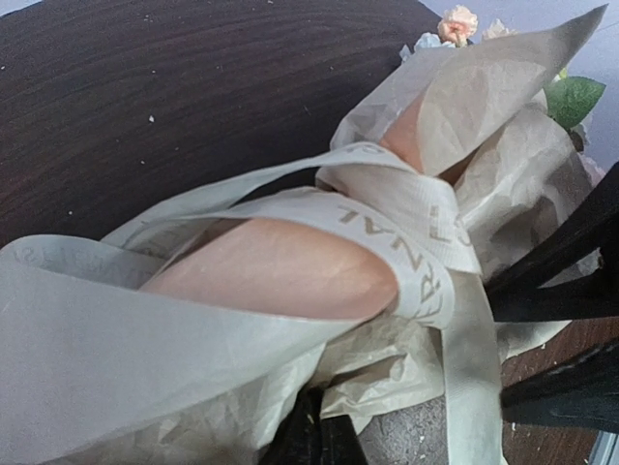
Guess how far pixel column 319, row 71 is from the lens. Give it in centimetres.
24.9 cm
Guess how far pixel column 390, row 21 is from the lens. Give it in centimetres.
35.2 cm
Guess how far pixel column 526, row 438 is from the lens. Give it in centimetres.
16.0 cm
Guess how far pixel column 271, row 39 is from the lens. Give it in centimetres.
25.3 cm
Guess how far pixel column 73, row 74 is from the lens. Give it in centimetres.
17.6 cm
